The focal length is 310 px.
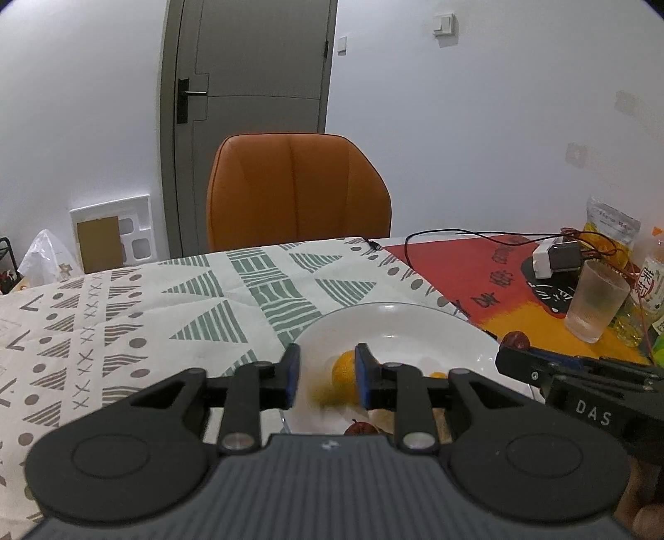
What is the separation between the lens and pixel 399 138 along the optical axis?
1.126 metres

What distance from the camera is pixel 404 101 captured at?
104.2 cm

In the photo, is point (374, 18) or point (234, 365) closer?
point (234, 365)

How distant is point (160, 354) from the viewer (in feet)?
0.840

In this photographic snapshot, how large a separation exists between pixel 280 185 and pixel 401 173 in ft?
2.097

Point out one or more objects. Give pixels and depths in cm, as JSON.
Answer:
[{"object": "blurred yellow-green fruit", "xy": [324, 395], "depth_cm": 23.1}]

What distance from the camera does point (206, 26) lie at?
3.447 feet

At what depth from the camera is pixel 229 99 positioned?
131.1 centimetres

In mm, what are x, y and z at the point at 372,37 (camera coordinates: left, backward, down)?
(-196, -1086, -1090)

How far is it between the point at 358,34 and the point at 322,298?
1460 mm

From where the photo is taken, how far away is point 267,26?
3.883 feet

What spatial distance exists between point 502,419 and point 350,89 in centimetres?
159.9

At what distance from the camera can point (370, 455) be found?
0.055 metres

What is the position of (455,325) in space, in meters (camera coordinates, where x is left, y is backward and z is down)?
(-0.126, -0.288, 0.048)

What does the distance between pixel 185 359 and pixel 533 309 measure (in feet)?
1.548

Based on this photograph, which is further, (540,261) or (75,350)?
(540,261)

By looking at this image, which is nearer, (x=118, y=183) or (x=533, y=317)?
(x=533, y=317)

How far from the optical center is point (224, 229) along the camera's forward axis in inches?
23.19
